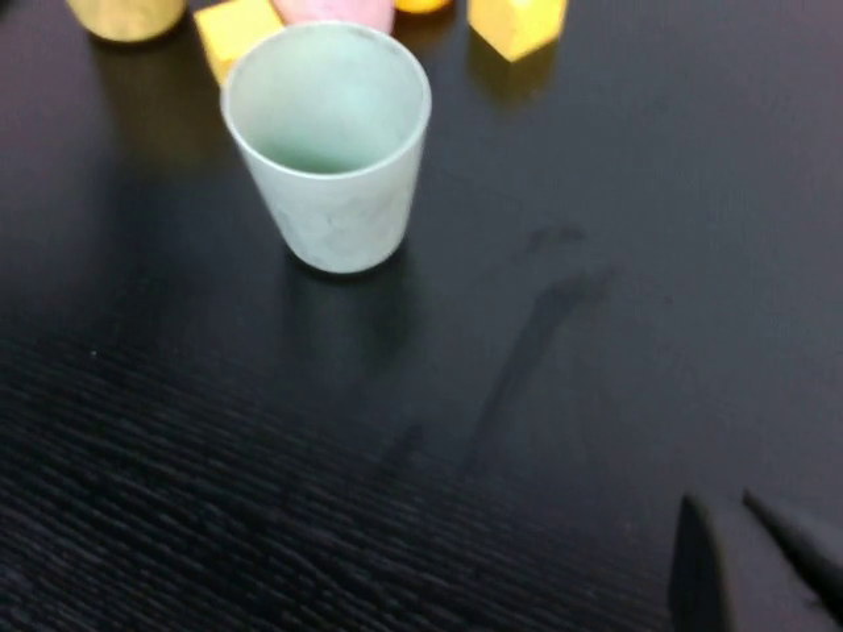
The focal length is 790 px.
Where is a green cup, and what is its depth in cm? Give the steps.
Location: (329, 137)
Endpoints: (290, 26), (398, 246)
Apparent size = √((398 − 290)² + (246 − 26)²) = 245 px
Real size ≈ 10.5 cm
Distance = focal length × real size / apparent size = 790 × 10.5 / 245 = 33.9 cm
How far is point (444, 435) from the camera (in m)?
0.339
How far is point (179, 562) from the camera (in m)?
0.313
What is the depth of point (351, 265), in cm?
36.6
